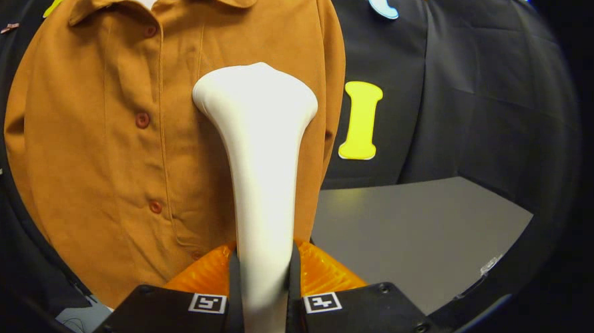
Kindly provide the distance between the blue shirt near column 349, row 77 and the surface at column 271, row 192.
I can't tell, because I don't see any blue shirt.
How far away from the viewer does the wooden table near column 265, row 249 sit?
No wooden table in view, so I can't say.
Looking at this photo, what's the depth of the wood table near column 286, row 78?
This photo doesn't show any wood table.
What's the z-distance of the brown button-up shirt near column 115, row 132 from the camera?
The estimated depth of the brown button-up shirt near column 115, row 132 from the camera is 14.9 cm.
